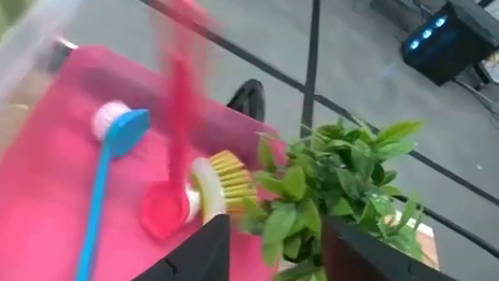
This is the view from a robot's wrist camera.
Operator: Which vertical line of a 3x3 composition grid lies farther from the blue brush @ (101, 194): right or left?
Robot: Right.
Operator: From the camera's viewpoint, on which side of the plant @ (334, 184) is the blue brush @ (101, 194) not located: right or left?
Robot: Right.
